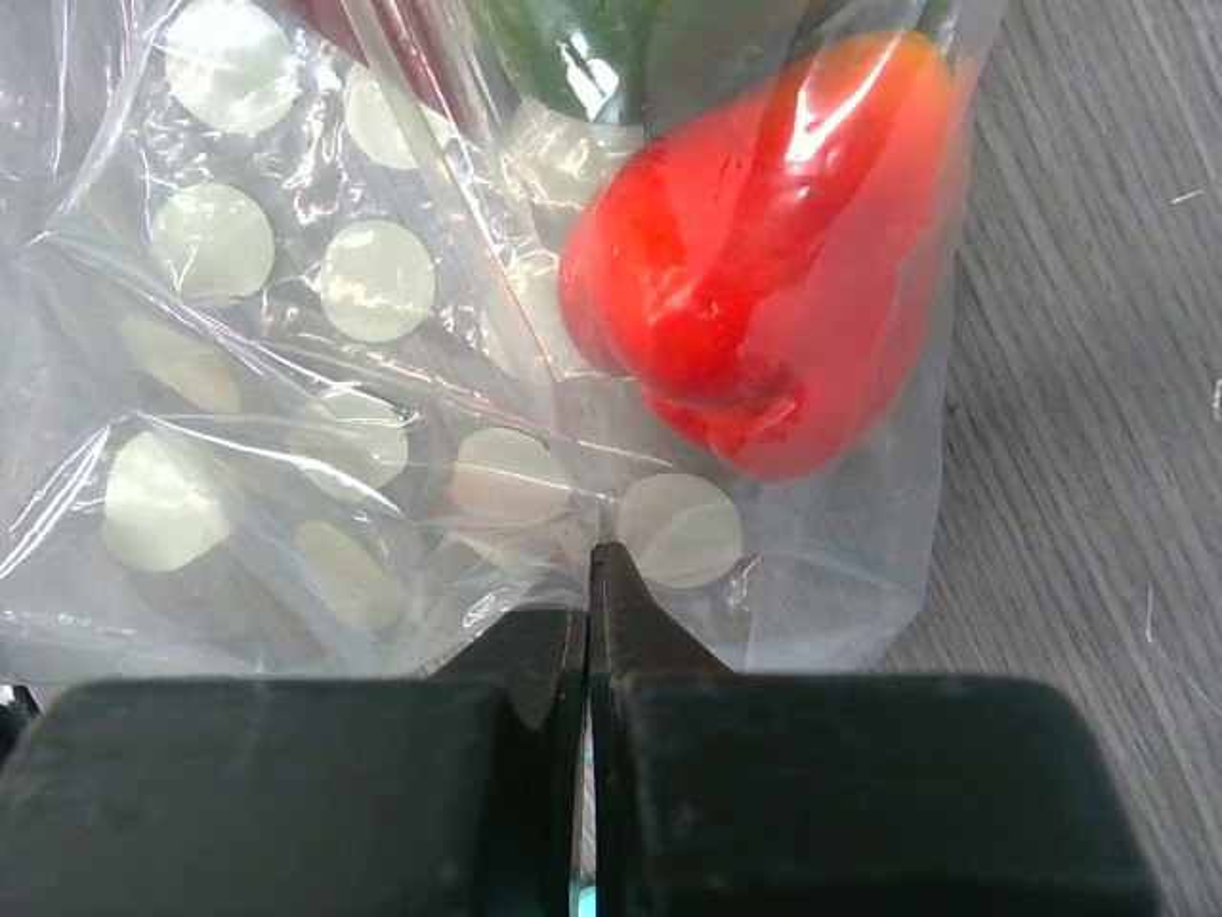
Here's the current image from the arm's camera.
1. Across, is the red fruit at (736, 258) bigger than 1.5 inches? (Y/N)
Y
2. Please tell me the depth of the red fruit at (736, 258) as seen from the camera. I need it in inches.
About 4.3 inches
